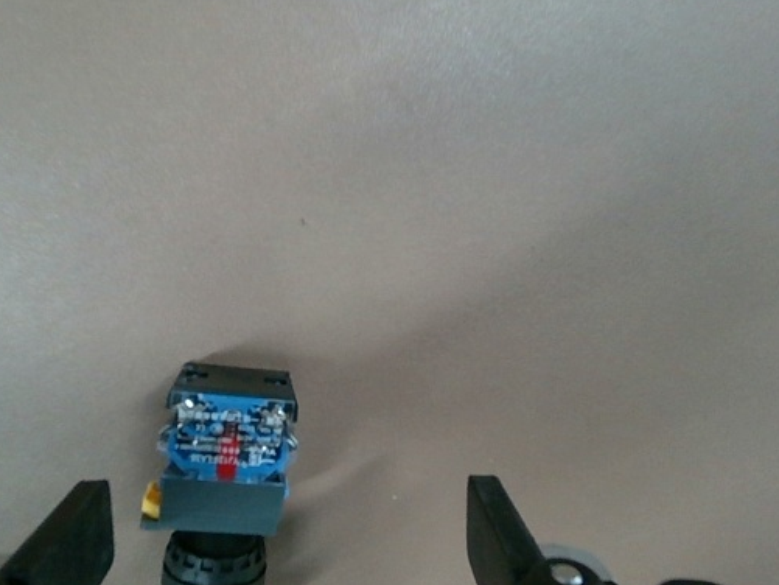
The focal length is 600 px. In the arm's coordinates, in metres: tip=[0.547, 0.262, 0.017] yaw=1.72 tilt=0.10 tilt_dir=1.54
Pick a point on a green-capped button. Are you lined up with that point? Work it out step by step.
Green-capped button: at (226, 453)
Going straight down, the gripper lands at: (293, 490)
Offset right in the picture ≈ -0.017 m
Offset up in the picture ≈ 0.012 m
Picture right, in the arm's axes = (cos(yaw), sin(yaw)) = (cos(1.72), sin(1.72)) = (-0.149, 0.989)
Picture up, in the arm's axes = (-sin(yaw), cos(yaw)) = (-0.989, -0.149)
Move = offset right × picture right + offset up × picture up = -0.017 × (-0.149, 0.989) + 0.012 × (-0.989, -0.149) = (-0.009, -0.019) m
Target = tip + move = (0.547, 0.262) + (-0.009, -0.019) = (0.538, 0.243) m
Length of the move = √((-0.009)² + (-0.019)²) = 0.021 m
Lined up (within 0.02 m)? 0.021 ≥ 0.02, so no
